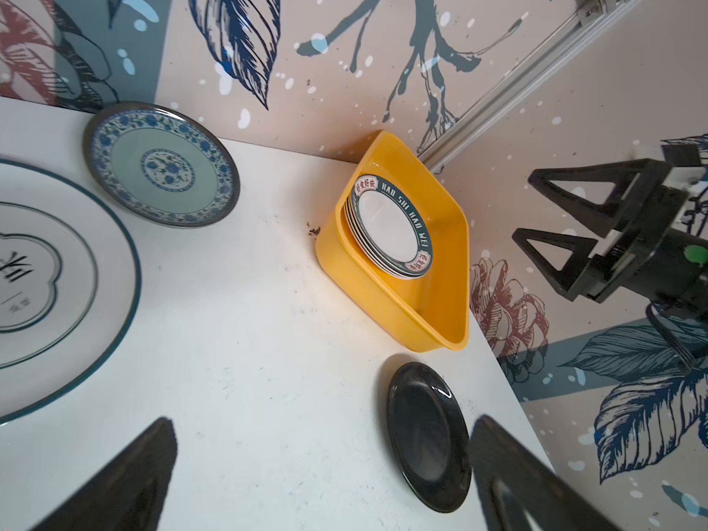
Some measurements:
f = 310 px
Q: The white thin-rimmed plate at pixel (x=14, y=268) should sit in the middle of the final image. Adding canvas is not allowed, only trimming: which side, right or left?
A: right
Q: The white thin-rimmed plate at pixel (x=14, y=268) should sit in the middle of the final image. Adding canvas is not allowed, only trimming: which side, right or left?
A: right
